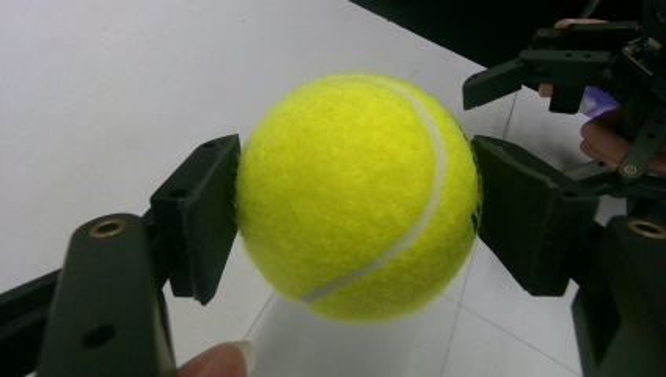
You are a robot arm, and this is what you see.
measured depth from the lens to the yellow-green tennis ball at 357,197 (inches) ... 3.1
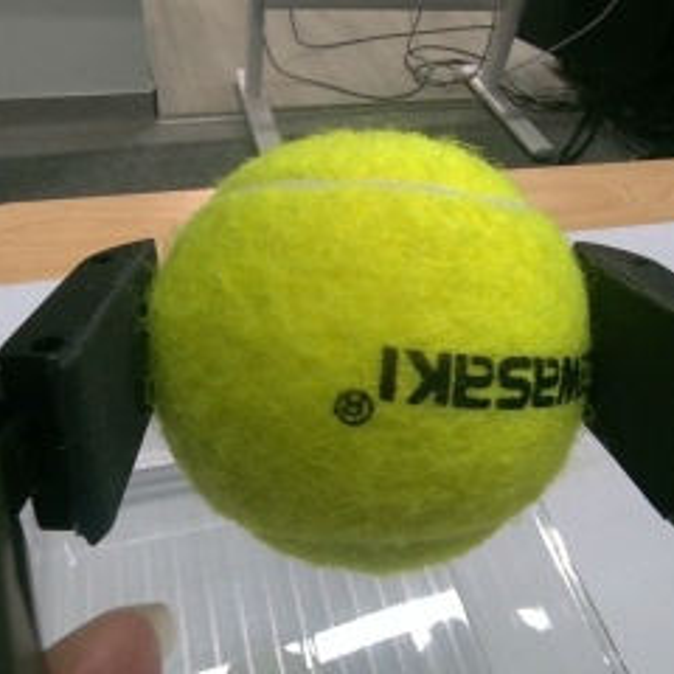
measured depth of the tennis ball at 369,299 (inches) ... 3.1
